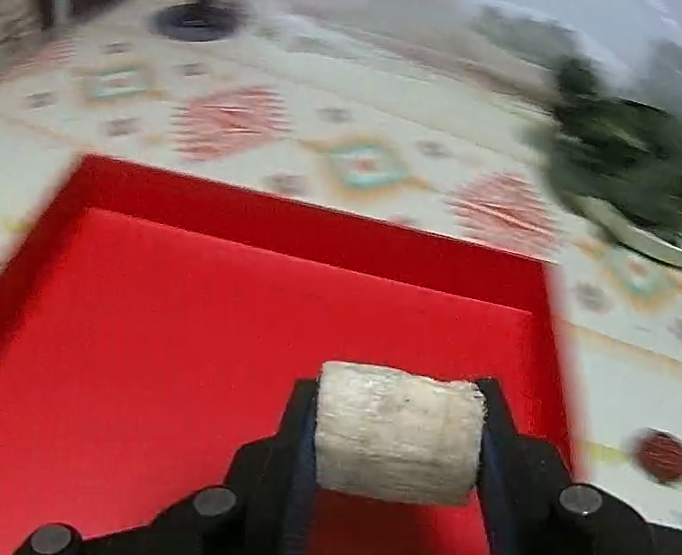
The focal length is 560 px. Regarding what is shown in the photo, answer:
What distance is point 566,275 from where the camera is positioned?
0.306 m

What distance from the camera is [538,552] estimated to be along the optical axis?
2.79 inches

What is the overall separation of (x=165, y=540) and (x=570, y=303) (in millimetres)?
269

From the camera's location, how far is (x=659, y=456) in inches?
8.35

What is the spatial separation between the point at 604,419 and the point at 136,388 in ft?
0.692

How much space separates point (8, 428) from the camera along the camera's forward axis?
7.11 inches

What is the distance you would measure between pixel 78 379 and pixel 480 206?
0.247 m

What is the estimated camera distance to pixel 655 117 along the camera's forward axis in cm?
32.0

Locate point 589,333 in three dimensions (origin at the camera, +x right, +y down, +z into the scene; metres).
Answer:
(0.133, 0.031, 0.277)

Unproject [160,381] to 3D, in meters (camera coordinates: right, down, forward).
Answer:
(-0.072, 0.042, 0.211)

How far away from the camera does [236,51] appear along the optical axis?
1.354ft

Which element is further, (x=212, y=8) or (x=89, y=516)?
(x=212, y=8)

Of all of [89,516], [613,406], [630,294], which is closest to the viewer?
[89,516]

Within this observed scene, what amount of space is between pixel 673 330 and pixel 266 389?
0.793 ft

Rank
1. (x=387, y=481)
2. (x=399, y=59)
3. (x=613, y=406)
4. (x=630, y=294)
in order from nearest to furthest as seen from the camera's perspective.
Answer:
(x=387, y=481), (x=613, y=406), (x=630, y=294), (x=399, y=59)

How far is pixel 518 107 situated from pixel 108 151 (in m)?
0.329

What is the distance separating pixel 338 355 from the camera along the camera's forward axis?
23.7 centimetres

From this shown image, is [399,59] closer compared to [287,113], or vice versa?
[287,113]

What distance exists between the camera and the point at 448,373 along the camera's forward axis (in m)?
0.241

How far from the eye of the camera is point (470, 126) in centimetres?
39.9

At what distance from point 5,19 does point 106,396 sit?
1.845ft

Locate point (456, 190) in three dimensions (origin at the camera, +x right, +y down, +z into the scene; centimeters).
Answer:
(7.2, -5.5, 34.1)
